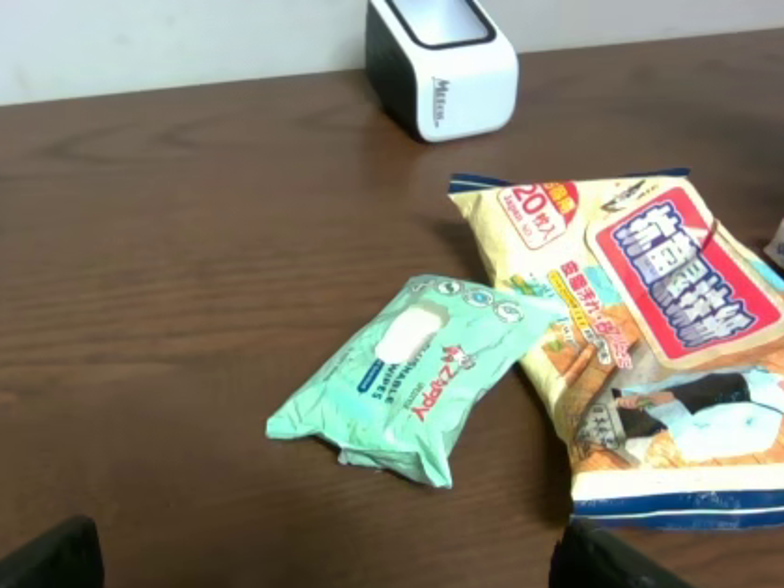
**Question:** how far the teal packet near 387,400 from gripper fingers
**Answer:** About 15.4 centimeters.

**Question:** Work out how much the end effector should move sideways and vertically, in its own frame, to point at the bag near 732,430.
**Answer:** Right by 14.2 centimeters / down by 4.8 centimeters.

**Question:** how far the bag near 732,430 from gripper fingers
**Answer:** About 18.2 centimeters.

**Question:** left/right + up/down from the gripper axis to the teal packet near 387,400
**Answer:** Right by 2.7 centimeters / down by 5.9 centimeters.

